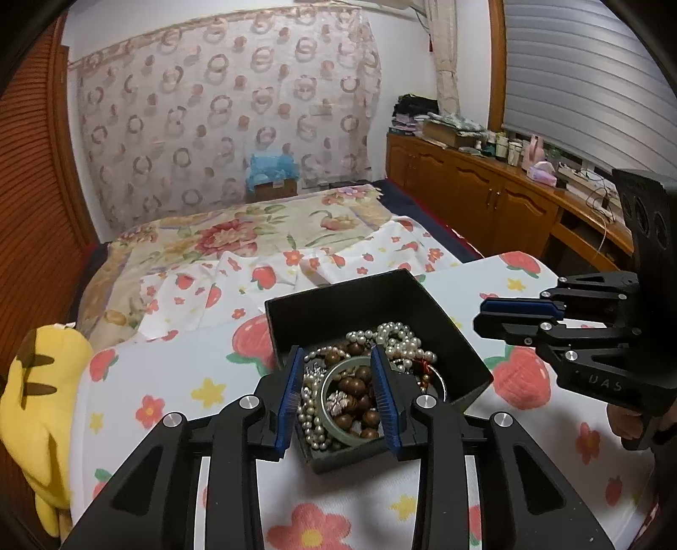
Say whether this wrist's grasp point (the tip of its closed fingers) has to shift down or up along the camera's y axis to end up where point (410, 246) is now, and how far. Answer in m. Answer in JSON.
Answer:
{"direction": "up", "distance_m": 0.164}

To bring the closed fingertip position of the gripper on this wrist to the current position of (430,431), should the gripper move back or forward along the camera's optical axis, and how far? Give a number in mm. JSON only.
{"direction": "back", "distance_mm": 67}

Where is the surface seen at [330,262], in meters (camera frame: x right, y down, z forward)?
(-0.022, -0.068, 0.703)

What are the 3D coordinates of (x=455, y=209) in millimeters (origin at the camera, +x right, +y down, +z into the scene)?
(758, -506, 1512)

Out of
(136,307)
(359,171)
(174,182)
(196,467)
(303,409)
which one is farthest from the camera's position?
(359,171)

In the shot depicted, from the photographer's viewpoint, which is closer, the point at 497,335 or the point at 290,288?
the point at 497,335

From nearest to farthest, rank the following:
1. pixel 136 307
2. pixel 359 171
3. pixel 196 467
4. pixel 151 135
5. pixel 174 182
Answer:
pixel 196 467
pixel 136 307
pixel 151 135
pixel 174 182
pixel 359 171

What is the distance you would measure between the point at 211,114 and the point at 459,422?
198.2 centimetres

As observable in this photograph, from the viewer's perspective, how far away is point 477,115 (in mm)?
1411

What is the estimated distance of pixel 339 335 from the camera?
9.33 inches

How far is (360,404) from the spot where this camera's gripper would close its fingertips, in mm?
66

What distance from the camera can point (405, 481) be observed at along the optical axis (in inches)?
5.58

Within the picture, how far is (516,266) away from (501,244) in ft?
3.726

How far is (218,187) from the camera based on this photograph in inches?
65.97

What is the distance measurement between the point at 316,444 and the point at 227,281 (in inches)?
21.47

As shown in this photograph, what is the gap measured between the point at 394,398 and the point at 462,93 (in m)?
2.264

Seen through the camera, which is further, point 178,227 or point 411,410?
point 178,227

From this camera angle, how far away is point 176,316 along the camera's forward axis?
589 millimetres

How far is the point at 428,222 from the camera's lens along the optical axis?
3.341 ft

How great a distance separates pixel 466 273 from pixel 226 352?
302 mm

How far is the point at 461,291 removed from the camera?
29.0 cm

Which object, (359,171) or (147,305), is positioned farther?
(359,171)

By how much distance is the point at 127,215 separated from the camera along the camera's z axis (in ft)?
4.746

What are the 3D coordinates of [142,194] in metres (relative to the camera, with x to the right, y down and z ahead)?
(-1.439, -0.688, 1.424)

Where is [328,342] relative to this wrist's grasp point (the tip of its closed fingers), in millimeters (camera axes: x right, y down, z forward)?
(-8, 15, 105)

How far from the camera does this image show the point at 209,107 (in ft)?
4.249

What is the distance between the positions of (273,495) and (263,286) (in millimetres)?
604
